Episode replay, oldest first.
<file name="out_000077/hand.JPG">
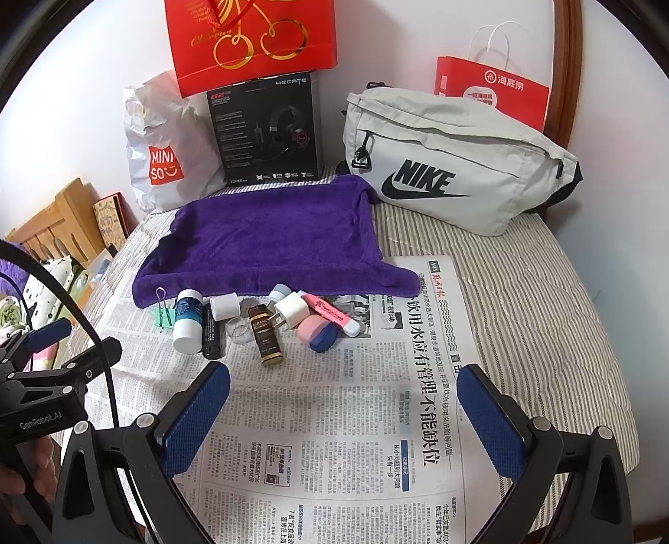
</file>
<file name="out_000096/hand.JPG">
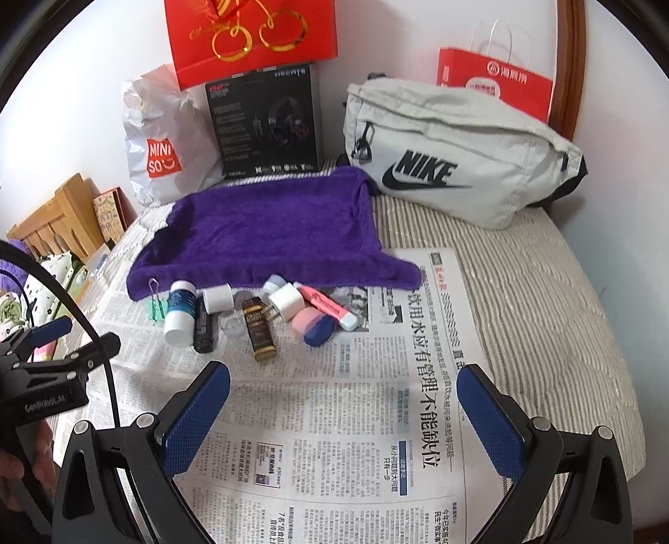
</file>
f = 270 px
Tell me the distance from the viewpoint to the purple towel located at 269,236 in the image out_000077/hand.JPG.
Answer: About 16.1 in.
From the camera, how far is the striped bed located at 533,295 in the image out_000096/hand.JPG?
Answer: Roughly 10.8 in.
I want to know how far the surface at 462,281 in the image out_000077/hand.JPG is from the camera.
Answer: Its depth is about 12.7 in.
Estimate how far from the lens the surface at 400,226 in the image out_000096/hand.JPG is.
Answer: That's 15.1 in.
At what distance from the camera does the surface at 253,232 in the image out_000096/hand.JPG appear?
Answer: 15.3 in from the camera.
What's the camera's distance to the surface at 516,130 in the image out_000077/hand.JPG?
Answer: 11.1 in, roughly.
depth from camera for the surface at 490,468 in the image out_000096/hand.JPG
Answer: It's 5.9 in away.
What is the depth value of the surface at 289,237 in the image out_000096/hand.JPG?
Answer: I'd say 14.7 in.
